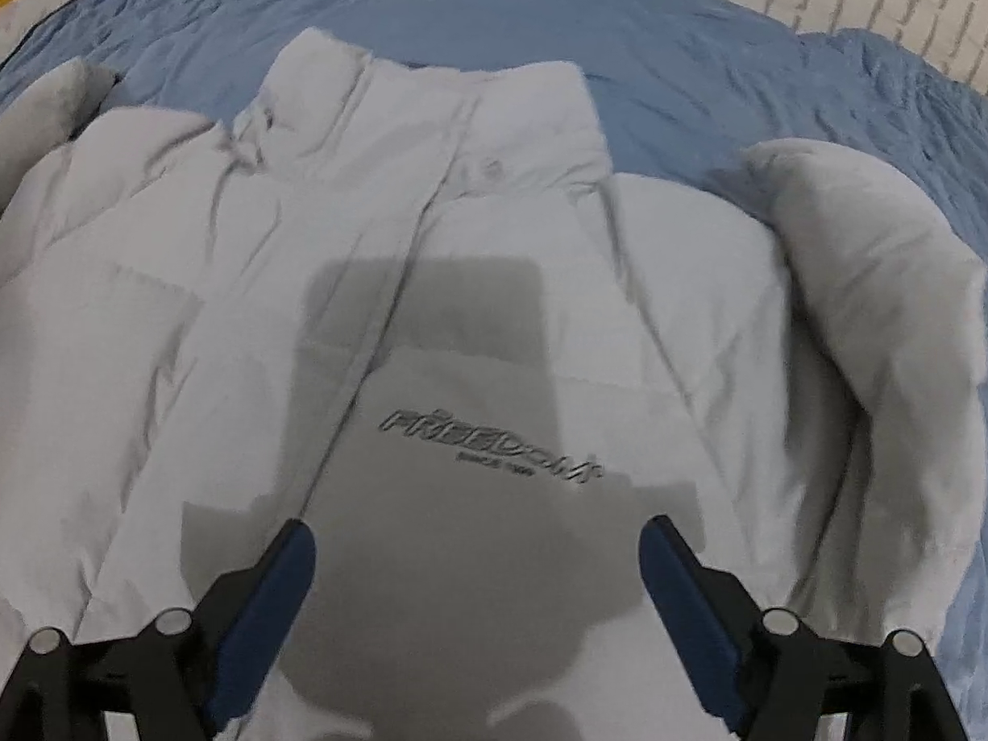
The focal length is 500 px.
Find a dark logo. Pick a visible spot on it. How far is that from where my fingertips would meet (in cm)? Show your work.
Where the fingertips would meet: pixel (481, 525), depth ≈ 12.9 cm
Dark logo: pixel (490, 440), depth ≈ 16.9 cm
Ahead = object depth - fingertip depth = 16.9 - 12.9 = 4.0 cm
Right of the fingertips ≈ 0.3 cm
Down from the fingertips ≈ -1.8 cm
Total distance = √(ahead² + right² + down²) = √(4.0² + 0.3² + (-1.8)²) = 4.4 cm
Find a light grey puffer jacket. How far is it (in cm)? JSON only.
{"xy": [329, 308], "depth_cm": 19.1}
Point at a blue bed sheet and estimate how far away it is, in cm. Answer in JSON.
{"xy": [675, 50], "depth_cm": 46.6}
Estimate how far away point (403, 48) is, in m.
0.387
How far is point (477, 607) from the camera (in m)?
0.137
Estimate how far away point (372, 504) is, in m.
0.150
